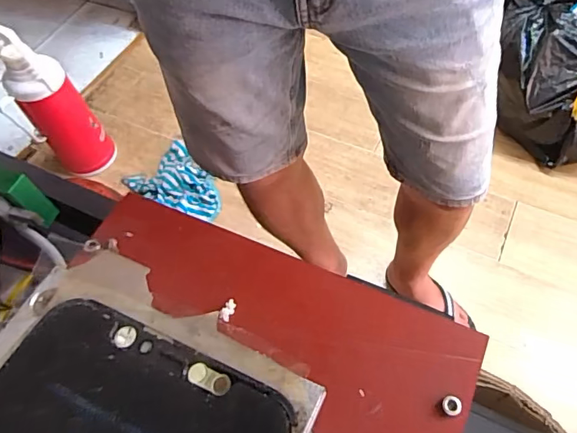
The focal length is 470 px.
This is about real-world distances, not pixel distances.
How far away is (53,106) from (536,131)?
116.9 cm

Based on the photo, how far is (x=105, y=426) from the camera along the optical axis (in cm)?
10.9

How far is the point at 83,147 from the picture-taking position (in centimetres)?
123.5

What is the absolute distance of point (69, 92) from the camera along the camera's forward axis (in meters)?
1.185

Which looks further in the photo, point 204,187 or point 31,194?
point 204,187

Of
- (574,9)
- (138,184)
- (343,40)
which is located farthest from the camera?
(138,184)

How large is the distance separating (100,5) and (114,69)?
331mm

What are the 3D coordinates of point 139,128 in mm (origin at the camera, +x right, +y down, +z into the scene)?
(-435, -262, 1457)

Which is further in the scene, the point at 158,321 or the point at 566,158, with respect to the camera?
the point at 566,158

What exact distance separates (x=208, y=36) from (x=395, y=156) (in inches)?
10.90

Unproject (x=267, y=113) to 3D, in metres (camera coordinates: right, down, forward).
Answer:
(-0.024, -0.127, 0.585)

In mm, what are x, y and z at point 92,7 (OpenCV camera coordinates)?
(-679, -734, 1746)

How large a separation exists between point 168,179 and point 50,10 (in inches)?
41.40

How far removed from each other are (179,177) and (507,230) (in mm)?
859

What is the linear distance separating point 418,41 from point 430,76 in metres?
0.040

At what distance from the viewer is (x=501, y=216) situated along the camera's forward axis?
1.150m

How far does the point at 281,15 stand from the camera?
454 millimetres

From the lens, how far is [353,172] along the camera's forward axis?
126.6 cm

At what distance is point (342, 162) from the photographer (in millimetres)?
1274

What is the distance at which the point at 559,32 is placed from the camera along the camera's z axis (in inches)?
41.67

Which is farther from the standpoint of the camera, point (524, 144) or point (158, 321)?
point (524, 144)

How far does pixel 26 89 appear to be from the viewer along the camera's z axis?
111.9cm

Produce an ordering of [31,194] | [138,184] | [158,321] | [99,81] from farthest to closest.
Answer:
[99,81]
[138,184]
[31,194]
[158,321]
